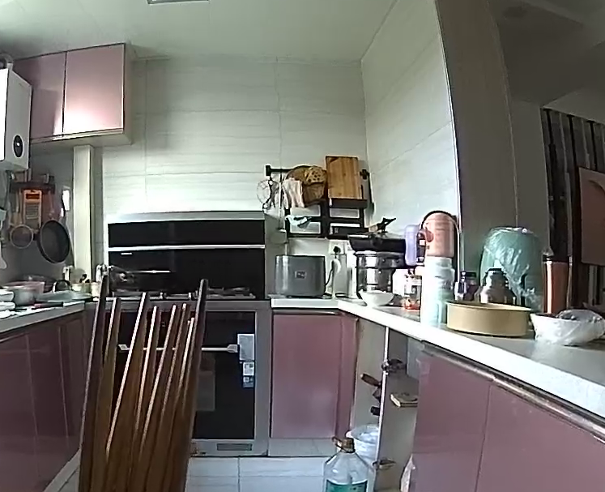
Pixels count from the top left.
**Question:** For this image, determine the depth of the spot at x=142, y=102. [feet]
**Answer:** 9.1ft.

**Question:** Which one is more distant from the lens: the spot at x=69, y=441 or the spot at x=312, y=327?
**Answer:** The spot at x=312, y=327.

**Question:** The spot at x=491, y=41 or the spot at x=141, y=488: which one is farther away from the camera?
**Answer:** The spot at x=491, y=41.

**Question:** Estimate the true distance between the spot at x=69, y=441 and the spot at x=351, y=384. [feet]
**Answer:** 4.3ft.

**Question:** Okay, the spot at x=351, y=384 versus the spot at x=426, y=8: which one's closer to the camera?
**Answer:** The spot at x=426, y=8.

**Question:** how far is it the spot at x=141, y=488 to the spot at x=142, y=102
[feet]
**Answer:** 9.4ft.

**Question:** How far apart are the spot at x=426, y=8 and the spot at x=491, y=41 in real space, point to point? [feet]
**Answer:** 1.0ft.

